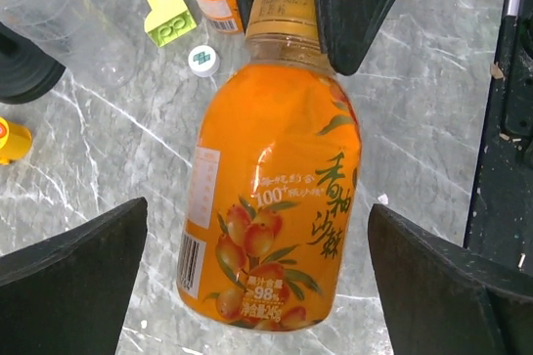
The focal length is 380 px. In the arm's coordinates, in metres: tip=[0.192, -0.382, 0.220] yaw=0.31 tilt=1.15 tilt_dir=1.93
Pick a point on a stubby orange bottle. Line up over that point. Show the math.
Stubby orange bottle: at (277, 158)
Where the gripper would land: (257, 211)
Offset right in the image ≈ 0.012 m
Offset up in the image ≈ 0.010 m
Image right, in the arm's axes = (cos(yaw), sin(yaw)) = (cos(0.31), sin(0.31)) = (0.952, 0.305)
Image up, in the arm's axes = (-sin(yaw), cos(yaw)) = (-0.305, 0.952)
Move = offset right × image right + offset up × image up = 0.012 × (0.952, 0.305) + 0.010 × (-0.305, 0.952) = (0.008, 0.013) m
Goal = tip + move = (0.192, -0.382) + (0.008, 0.013) = (0.200, -0.369) m
Length of the move = √(0.008² + 0.013²) = 0.015 m
Lined up to begin with (within 0.02 m)? 0.015 < 0.02, so yes
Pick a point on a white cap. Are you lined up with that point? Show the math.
White cap: at (202, 60)
Where the gripper would land: (257, 211)
Offset right in the image ≈ -0.090 m
Offset up in the image ≈ 0.178 m
Image right, in the arm's axes = (cos(yaw), sin(yaw)) = (cos(0.31), sin(0.31)) = (0.952, 0.305)
Image up, in the arm's axes = (-sin(yaw), cos(yaw)) = (-0.305, 0.952)
Move = offset right × image right + offset up × image up = -0.090 × (0.952, 0.305) + 0.178 × (-0.305, 0.952) = (-0.140, 0.142) m
Goal = tip + move = (0.192, -0.382) + (-0.140, 0.142) = (0.052, -0.240) m
Length of the move = √((-0.140)² + 0.142²) = 0.199 m
Lined up (within 0.02 m)? 0.199 ≥ 0.02, so no
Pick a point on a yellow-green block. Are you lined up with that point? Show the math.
Yellow-green block: at (170, 21)
Where the gripper would land: (257, 211)
Offset right in the image ≈ -0.122 m
Offset up in the image ≈ 0.218 m
Image right, in the arm's axes = (cos(yaw), sin(yaw)) = (cos(0.31), sin(0.31)) = (0.952, 0.305)
Image up, in the arm's axes = (-sin(yaw), cos(yaw)) = (-0.305, 0.952)
Move = offset right × image right + offset up × image up = -0.122 × (0.952, 0.305) + 0.218 × (-0.305, 0.952) = (-0.183, 0.170) m
Goal = tip + move = (0.192, -0.382) + (-0.183, 0.170) = (0.009, -0.212) m
Length of the move = √((-0.183)² + 0.170²) = 0.250 m
Lined up (within 0.02 m)? 0.250 ≥ 0.02, so no
